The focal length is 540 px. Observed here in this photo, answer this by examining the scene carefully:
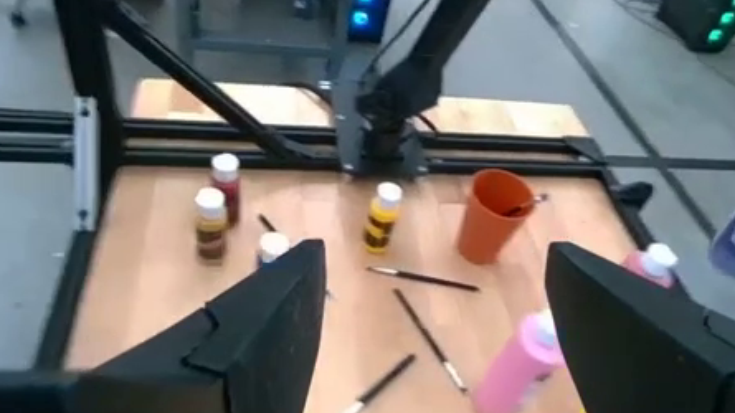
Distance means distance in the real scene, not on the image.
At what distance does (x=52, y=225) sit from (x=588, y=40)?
2878 mm

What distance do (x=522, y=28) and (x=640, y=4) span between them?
121.1 cm

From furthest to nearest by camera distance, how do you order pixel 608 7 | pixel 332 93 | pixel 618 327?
pixel 608 7
pixel 332 93
pixel 618 327

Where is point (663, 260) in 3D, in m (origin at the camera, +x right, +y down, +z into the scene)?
(0.301, 0.054, 0.533)

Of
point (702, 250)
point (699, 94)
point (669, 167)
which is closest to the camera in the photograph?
point (702, 250)

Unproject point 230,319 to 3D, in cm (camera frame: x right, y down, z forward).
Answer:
(-1.8, 1.5, 7.2)

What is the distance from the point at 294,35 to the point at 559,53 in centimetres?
157.6

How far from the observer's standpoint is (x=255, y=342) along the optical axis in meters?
0.068

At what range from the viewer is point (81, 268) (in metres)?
0.601

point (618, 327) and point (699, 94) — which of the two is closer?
point (618, 327)

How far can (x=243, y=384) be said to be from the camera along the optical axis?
2.55 inches

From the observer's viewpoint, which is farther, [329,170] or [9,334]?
[9,334]

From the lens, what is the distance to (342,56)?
2.140 metres

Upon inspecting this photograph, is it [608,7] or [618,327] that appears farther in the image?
[608,7]

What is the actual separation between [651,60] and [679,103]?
430 mm

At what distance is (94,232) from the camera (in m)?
0.636

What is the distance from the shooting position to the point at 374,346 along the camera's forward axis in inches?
23.54

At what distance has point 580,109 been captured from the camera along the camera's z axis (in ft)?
8.396

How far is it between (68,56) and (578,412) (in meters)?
0.673

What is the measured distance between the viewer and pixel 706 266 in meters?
1.966

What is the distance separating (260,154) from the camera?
740 millimetres

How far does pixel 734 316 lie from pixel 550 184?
1.469m

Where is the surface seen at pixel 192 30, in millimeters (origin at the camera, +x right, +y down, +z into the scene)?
(-631, -637, 1929)
